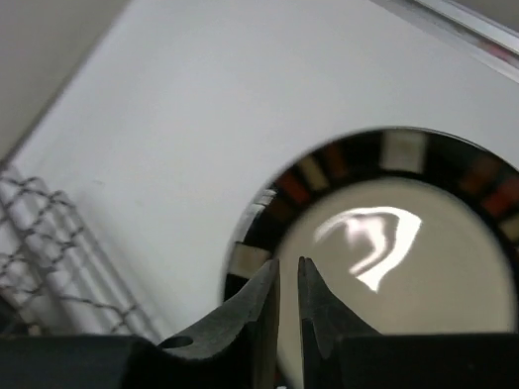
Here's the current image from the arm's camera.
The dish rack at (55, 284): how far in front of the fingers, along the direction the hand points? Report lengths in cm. Approx. 12.0 cm.
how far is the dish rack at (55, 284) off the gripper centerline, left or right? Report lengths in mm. Looks like 244 mm to the left.
